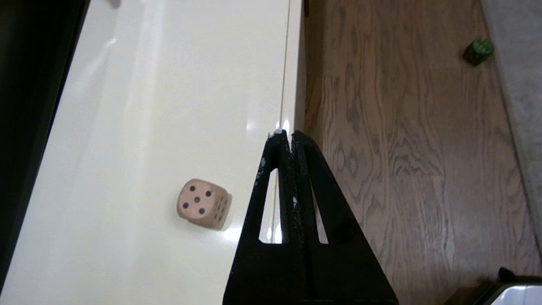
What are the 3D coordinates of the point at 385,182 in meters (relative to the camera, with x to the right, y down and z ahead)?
(0.275, 0.074, 0.809)

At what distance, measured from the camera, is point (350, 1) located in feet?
3.276

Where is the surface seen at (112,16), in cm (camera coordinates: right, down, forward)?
(-26.9, -22.8, 54.0)

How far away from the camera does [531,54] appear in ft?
2.840

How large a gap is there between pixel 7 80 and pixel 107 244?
0.286 metres

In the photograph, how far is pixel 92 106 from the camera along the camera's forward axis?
488mm

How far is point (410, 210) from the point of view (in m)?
0.780

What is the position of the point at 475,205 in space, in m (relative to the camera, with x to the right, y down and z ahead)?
(0.467, 0.123, 0.766)

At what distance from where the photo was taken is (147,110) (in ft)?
1.552

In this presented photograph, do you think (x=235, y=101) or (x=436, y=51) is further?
(x=436, y=51)

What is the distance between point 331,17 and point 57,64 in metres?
0.746

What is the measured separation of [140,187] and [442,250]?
0.662 meters

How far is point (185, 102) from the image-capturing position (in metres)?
0.468

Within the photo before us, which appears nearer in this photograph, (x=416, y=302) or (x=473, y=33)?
(x=416, y=302)

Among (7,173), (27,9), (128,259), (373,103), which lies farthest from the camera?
(373,103)

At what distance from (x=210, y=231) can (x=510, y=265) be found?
0.690m

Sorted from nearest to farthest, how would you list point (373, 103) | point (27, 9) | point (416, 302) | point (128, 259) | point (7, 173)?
point (128, 259)
point (7, 173)
point (27, 9)
point (416, 302)
point (373, 103)

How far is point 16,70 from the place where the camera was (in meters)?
0.475

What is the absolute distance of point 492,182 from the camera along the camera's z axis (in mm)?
778

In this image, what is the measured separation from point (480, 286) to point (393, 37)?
0.659 m

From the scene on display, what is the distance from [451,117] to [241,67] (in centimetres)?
61.9

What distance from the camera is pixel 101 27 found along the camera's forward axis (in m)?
0.535

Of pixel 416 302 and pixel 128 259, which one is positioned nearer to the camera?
pixel 128 259
